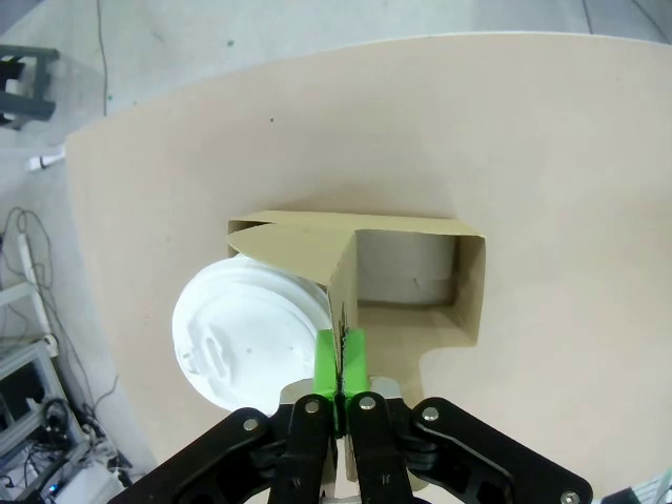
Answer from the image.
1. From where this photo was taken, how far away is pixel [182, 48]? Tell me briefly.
Approximately 1.193 m.
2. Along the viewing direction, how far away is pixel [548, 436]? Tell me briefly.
Roughly 0.364 m.
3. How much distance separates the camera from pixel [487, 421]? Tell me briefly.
Looks like 0.366 m.
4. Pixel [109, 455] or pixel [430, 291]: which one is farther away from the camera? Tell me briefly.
Pixel [109, 455] lies farther out.
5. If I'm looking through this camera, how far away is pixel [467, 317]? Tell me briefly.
That's 0.323 m.
